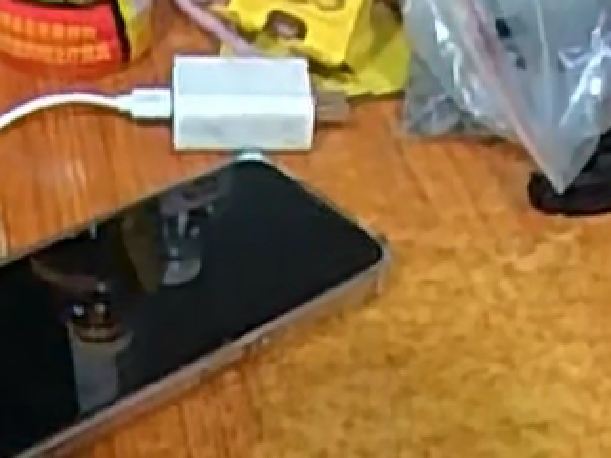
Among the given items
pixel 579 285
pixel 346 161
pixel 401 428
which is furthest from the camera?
pixel 346 161

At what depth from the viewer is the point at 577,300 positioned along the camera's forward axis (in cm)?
46.7

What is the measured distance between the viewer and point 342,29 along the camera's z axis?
55.0 centimetres

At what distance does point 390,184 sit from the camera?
1.675 ft

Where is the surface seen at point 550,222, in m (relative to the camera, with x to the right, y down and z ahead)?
(0.089, -0.002, 0.499)

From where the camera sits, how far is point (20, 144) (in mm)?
530

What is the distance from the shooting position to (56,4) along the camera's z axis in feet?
1.77

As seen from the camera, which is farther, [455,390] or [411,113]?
[411,113]

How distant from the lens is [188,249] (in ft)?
2.37

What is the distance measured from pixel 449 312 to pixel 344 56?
0.14 meters

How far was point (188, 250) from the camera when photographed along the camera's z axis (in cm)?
72.2

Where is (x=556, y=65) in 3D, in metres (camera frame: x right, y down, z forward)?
(0.094, -0.061, 0.514)

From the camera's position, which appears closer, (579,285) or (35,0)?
(579,285)

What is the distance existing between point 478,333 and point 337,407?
0.06 metres

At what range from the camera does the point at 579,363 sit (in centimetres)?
44.4

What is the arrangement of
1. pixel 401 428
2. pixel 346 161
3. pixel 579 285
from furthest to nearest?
pixel 346 161 → pixel 579 285 → pixel 401 428

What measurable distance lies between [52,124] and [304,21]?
11.1 centimetres

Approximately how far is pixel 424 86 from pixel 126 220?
14.6 centimetres

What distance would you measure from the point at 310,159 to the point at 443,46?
0.216ft

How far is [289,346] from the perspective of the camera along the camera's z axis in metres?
0.44

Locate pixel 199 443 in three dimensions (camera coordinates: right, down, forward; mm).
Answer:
(-31, 63, 403)

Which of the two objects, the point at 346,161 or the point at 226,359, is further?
the point at 346,161
